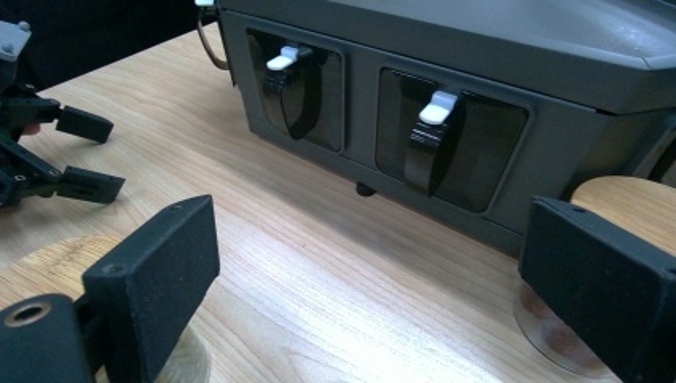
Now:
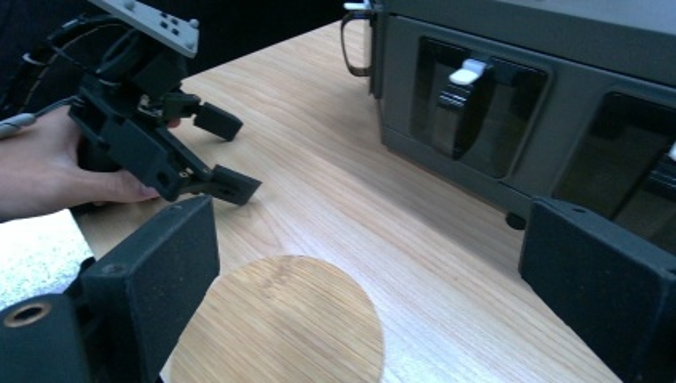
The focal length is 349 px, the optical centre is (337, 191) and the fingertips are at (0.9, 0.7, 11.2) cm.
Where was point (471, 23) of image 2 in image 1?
[278, 13]
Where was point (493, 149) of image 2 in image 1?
[327, 125]
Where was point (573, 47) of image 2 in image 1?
[352, 30]
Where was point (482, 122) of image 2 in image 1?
[320, 102]
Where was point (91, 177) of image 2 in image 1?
out of view
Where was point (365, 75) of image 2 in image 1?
[228, 68]
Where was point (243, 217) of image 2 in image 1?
[108, 215]
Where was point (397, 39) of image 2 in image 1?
[232, 31]
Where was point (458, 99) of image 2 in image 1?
[279, 83]
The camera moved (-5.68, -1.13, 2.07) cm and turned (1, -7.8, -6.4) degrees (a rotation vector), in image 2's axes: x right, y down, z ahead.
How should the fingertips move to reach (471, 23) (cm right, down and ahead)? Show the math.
In image 1: (278, 13)
Lens distortion: small
Corrected for the turn = (278, 13) rotated by (-1, 7.8, 6.4) degrees = (346, 20)
Parallax in x = 346 - 471 = -125 px
Pixels from centre = 346 - 337 = 9 px
Depth = (focal length * move right - pixels from centre * move ahead) / parallax = (349 * (-5.68) - 9 * 2.07) / (-125) = (-1982.32 - 18.63) / (-125) = -2000.95 / (-125) = 16.0 cm
Right of the camera = (x - centre x) * depth / focal length = (471 - 337) * 16.0 / 349 = 6.1 cm
Down from the camera = (y - centre y) * depth / focal length = (23 - 191) * 16.0 / 349 = -7.7 cm
From the fingertips = (right, down, depth) - fingertips = (6.1, -7.7, 16.0) - (0.9, 0.7, 11.2) = (5.2, -8.4, 4.8) cm
Would closing now pinch that exact spot? no
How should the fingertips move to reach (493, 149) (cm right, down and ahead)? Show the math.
In image 1: (327, 125)
Lens distortion: small
Corrected for the turn = (327, 125) rotated by (-1, 7.8, 6.4) degrees = (382, 133)
Parallax in x = 382 - 493 = -111 px
Pixels from centre = 382 - 337 = 45 px
Depth = (focal length * move right - pixels from centre * move ahead) / parallax = (349 * (-5.68) - 45 * 2.07) / (-111) = (-1982.32 - 93.15) / (-111) = -2075.47 / (-111) = 18.7 cm
Right of the camera = (x - centre x) * depth / focal length = (493 - 337) * 18.7 / 349 = 8.4 cm
Down from the camera = (y - centre y) * depth / focal length = (149 - 191) * 18.7 / 349 = -2.3 cm
From the fingertips = (right, down, depth) - fingertips = (8.4, -2.3, 18.7) - (0.9, 0.7, 11.2) = (7.5, -3.0, 7.5) cm
Would closing now pinch that exact spot? no
